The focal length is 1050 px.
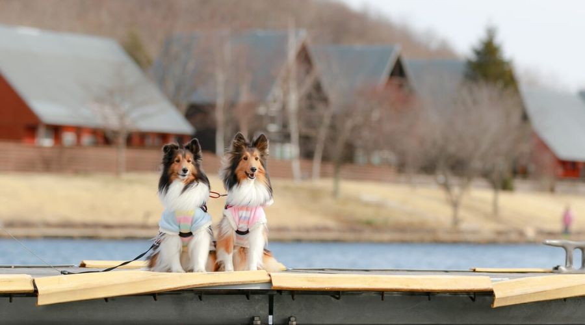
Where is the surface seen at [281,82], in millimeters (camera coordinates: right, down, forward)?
(-654, -4852, 63938)

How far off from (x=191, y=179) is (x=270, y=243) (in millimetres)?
30943

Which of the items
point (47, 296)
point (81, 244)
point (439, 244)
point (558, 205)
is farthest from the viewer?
point (558, 205)

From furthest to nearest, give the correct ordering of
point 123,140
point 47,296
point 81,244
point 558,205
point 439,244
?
point 558,205 → point 123,140 → point 439,244 → point 81,244 → point 47,296

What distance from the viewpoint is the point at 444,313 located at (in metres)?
13.5

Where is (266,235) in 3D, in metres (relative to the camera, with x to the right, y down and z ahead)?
(-0.32, 0.91, 13.04)

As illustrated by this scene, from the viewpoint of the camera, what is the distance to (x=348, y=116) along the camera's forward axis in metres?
63.1

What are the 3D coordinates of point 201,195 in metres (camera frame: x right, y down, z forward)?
(-1.09, 0.39, 12.59)

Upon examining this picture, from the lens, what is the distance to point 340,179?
65.5 meters

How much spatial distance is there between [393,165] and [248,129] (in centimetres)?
1339

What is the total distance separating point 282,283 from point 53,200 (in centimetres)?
3596

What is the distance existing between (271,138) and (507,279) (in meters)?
55.8

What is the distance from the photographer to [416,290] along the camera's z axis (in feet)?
41.9

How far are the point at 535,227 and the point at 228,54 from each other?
21955mm

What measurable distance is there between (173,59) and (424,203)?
21.8m

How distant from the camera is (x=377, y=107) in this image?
66.2 m

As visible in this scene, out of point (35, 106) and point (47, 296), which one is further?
point (35, 106)

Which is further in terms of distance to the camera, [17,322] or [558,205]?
[558,205]

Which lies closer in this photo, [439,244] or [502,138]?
[439,244]

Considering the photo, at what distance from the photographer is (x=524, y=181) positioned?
251 feet

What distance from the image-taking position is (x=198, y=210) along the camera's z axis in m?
12.6

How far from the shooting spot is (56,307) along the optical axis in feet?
39.9

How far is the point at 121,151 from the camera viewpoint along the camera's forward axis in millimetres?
54281
